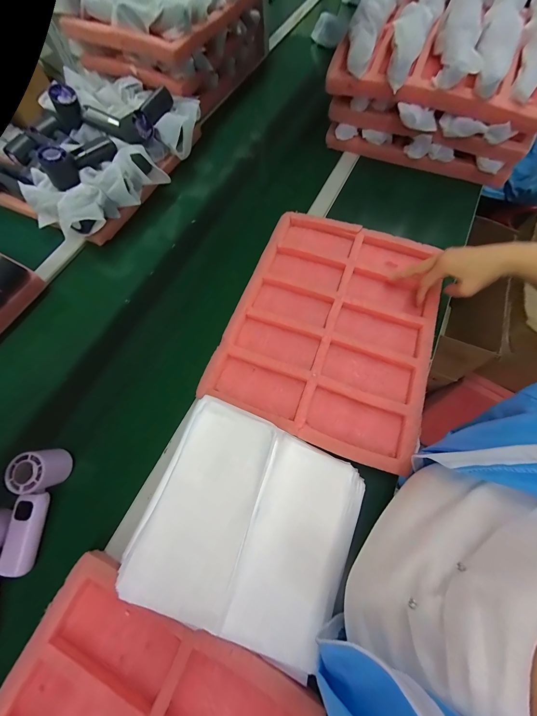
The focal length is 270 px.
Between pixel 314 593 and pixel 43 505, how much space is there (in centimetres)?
38.9

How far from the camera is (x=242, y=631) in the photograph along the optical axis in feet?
1.000

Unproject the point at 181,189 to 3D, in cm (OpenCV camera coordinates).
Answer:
(-23.3, -45.1, 71.7)

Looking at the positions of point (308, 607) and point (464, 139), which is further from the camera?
point (464, 139)

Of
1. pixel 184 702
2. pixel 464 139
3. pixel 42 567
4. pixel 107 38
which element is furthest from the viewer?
pixel 107 38

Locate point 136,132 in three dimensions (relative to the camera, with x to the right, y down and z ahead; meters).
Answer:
(-0.298, -0.508, 0.604)

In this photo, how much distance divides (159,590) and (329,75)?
934mm

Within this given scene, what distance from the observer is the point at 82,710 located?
0.297 metres

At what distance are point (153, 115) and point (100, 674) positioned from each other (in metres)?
0.965

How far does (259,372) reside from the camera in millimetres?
452

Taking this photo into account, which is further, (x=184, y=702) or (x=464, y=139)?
(x=464, y=139)

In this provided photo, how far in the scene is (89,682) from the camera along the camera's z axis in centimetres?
30.3

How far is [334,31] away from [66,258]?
1.082 m

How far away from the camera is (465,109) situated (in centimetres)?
52.2

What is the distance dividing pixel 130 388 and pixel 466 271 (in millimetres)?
800

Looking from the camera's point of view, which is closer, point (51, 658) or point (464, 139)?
point (51, 658)

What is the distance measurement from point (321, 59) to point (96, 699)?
158.5 centimetres

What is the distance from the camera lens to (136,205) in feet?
1.920

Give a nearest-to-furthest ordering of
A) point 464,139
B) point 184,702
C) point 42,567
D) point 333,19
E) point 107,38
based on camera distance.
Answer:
1. point 184,702
2. point 42,567
3. point 464,139
4. point 107,38
5. point 333,19

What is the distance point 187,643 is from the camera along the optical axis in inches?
12.32

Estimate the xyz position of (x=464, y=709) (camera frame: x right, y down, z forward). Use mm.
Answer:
(114, 204, 156)

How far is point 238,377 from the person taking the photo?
0.449m

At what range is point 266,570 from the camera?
33.3 cm
